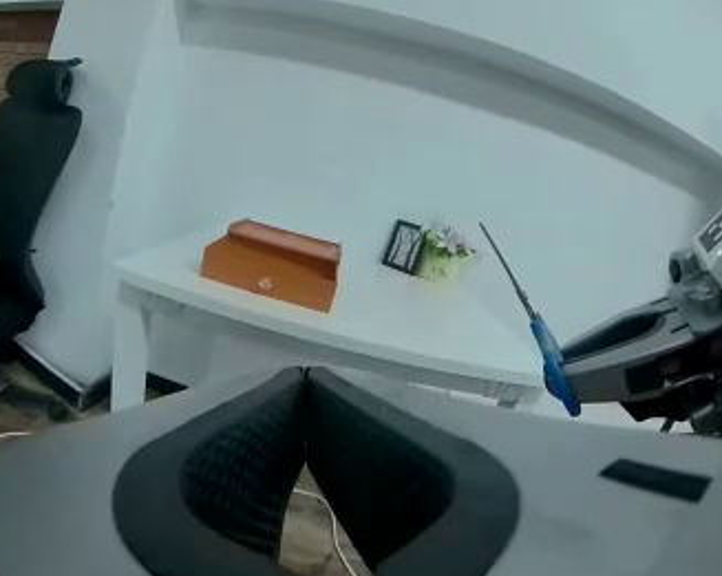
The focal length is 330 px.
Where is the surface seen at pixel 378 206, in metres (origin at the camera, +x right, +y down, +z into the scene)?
(0.060, -0.259, 1.051)

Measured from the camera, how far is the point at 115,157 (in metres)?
0.788

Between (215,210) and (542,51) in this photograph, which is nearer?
(542,51)

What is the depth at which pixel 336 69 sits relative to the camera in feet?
2.948

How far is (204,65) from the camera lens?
87.4 centimetres

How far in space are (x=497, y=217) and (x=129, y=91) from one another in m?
1.246

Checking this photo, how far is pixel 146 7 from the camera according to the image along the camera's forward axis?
65.1 centimetres

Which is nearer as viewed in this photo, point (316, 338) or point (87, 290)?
point (316, 338)

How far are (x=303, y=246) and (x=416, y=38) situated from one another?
2.312 ft

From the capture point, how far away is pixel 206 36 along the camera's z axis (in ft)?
2.751

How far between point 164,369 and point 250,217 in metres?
0.768

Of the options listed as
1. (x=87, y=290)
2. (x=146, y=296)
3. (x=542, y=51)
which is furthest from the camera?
(x=87, y=290)

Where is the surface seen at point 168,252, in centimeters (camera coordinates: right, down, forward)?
(-39.6, -6.1, 61.9)

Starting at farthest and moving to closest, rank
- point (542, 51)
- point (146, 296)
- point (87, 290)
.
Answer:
1. point (87, 290)
2. point (542, 51)
3. point (146, 296)

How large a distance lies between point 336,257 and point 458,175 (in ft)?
1.839

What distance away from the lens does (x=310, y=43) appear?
34.07 inches

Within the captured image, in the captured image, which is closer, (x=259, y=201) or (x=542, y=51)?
(x=542, y=51)

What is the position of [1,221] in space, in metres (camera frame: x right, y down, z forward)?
(-1.085, -0.138, 0.656)

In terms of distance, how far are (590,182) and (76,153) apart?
68.53 inches

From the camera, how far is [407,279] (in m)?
1.028

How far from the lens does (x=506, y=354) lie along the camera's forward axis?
657mm

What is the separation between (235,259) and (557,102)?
1.113 meters

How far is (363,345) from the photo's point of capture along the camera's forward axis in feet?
1.784
